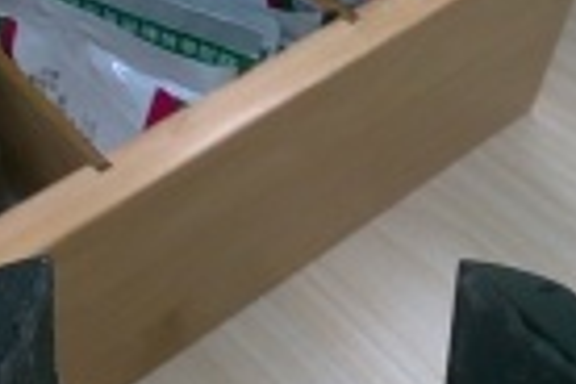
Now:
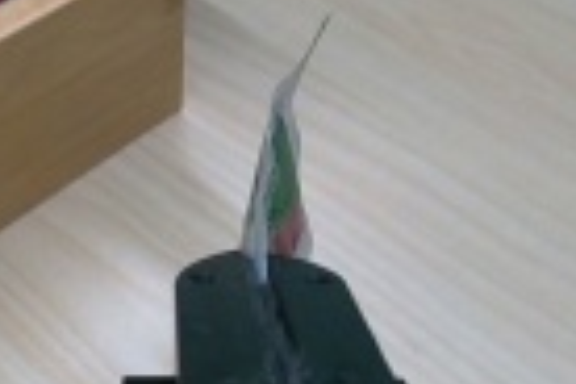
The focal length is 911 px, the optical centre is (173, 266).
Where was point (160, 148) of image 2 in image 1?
[508, 153]
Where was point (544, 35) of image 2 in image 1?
out of view
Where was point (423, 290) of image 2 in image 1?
out of view
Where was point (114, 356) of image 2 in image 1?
out of view
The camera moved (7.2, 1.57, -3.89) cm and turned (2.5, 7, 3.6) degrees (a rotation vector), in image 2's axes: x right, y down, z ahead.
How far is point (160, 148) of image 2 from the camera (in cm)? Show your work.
Same point in image 1: (508, 153)
Lens distortion: small
With the camera's turn undone = (508, 153) rotated by (-2.5, -7, -3.6) degrees = (379, 180)
Parallax in x = 379 - 160 = 219 px
Pixels from centre = 379 - 173 = 206 px
Depth = (focal length * move right - pixels from centre * move ahead) / parallax = (911 * 7.2 - 206 * (-3.89)) / 219 = (6559.2 - (-801.34)) / 219 = 7360.54 / 219 = 33.6 cm
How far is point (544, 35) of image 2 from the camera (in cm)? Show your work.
Same point in image 1: out of view, so can't triangulate
Depth ≈ 37.3 cm
